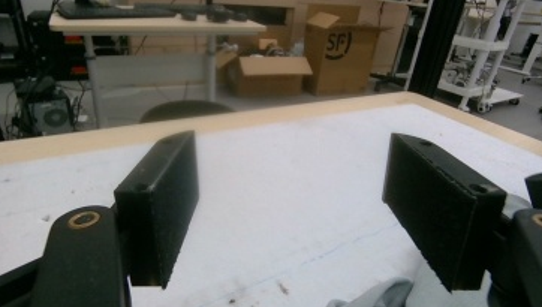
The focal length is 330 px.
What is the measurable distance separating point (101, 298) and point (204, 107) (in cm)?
102.1

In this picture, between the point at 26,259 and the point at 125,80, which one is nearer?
the point at 26,259

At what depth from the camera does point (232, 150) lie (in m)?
0.342

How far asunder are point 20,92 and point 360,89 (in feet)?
7.603

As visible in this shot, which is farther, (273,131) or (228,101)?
(228,101)

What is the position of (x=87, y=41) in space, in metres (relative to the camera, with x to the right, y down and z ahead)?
(-0.814, -0.498, 1.397)

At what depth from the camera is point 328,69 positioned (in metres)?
2.490

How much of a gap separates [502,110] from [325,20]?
1.680 metres

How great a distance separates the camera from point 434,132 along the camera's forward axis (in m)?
0.442

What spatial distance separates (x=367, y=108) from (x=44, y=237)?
0.474m

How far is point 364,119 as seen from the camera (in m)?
0.459

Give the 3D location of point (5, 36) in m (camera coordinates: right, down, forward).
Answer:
(-1.974, -0.867, 2.308)

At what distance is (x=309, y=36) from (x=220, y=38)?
2.248 ft

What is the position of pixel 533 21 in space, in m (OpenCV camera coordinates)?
(3.423, -1.721, 4.289)

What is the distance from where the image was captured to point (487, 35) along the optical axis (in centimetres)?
243.0

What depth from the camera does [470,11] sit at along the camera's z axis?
3.444 meters

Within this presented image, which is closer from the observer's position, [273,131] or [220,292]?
[220,292]

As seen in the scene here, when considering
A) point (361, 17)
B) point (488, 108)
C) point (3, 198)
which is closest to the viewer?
point (3, 198)

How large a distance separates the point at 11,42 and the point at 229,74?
166.6cm

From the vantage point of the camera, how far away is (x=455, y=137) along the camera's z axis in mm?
435

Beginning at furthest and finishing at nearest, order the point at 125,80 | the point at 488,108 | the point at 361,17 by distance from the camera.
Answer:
the point at 361,17, the point at 488,108, the point at 125,80

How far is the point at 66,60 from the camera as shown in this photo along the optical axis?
7.577ft

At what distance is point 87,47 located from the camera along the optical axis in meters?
1.406
